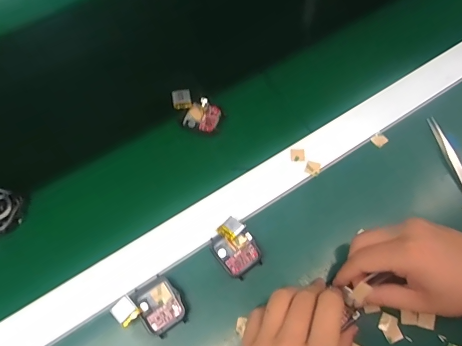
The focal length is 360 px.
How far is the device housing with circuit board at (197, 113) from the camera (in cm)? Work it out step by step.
Opposite edges: (171, 95), (222, 117)
Real size ≈ 6.0 cm
Apparent size = √((222 − 171)² + (117 − 95)²) = 56 px
Depth = focal length × real size / apparent size = 360 × 6.0 / 56 = 38.6 cm
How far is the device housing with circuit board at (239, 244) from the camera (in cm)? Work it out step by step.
Opposite edges: (226, 220), (261, 264)
Real size ≈ 5.3 cm
Apparent size = √((261 − 226)² + (264 − 220)²) = 56 px
Depth = focal length × real size / apparent size = 360 × 5.3 / 56 = 34.1 cm
